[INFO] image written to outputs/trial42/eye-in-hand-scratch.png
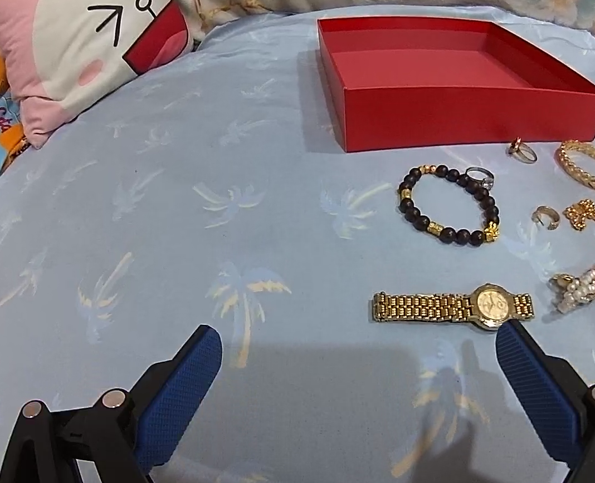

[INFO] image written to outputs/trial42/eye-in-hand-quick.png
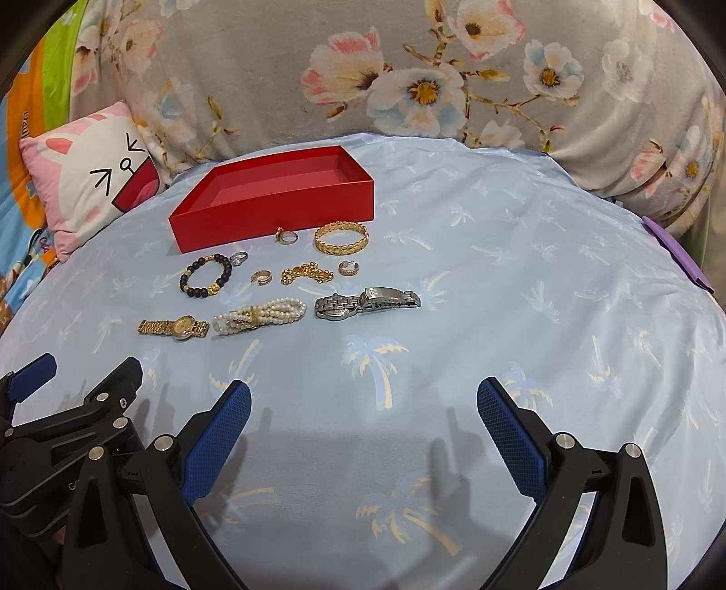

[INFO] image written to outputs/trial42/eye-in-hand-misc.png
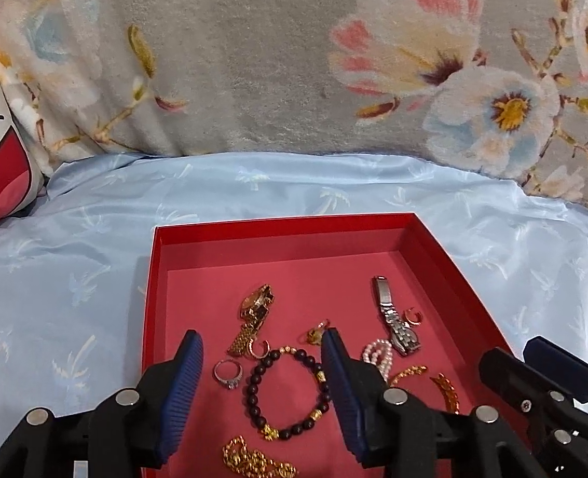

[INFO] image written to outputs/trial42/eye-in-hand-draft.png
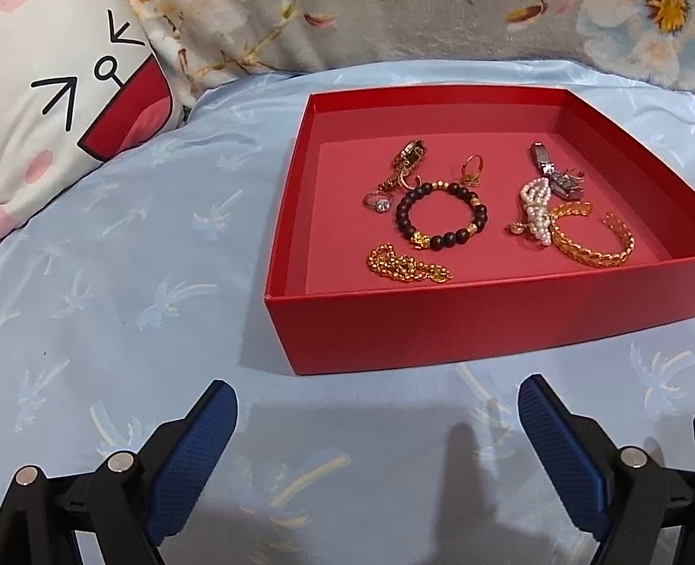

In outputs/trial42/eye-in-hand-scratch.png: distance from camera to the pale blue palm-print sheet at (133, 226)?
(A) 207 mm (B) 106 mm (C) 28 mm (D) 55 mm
A
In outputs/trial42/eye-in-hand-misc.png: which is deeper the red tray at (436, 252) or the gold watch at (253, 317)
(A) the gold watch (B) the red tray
B
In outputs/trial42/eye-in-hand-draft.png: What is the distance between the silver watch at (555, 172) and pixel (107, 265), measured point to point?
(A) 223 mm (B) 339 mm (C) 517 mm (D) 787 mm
B
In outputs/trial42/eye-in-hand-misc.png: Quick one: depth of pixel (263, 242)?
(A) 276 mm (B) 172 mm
A
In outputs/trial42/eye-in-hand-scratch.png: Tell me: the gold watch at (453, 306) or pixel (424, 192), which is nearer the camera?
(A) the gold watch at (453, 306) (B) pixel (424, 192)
A
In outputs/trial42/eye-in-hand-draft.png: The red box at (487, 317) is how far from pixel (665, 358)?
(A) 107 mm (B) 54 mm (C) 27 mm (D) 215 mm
A
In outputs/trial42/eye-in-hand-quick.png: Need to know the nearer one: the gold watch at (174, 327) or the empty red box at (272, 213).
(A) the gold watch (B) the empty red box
A
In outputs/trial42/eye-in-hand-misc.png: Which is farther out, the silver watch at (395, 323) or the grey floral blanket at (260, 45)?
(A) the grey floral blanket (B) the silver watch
A
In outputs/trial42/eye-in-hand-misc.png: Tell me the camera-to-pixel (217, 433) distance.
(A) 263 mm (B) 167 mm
B
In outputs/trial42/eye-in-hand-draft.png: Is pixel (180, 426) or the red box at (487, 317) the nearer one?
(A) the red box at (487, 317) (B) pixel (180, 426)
B
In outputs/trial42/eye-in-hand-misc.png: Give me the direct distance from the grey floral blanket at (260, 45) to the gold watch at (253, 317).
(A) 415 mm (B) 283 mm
B
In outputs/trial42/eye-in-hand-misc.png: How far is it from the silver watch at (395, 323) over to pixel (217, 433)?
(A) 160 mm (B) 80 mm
A
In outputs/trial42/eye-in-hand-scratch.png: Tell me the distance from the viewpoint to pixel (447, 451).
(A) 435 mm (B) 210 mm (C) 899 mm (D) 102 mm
D
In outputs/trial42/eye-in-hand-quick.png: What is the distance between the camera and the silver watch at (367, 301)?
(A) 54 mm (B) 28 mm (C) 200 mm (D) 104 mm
C
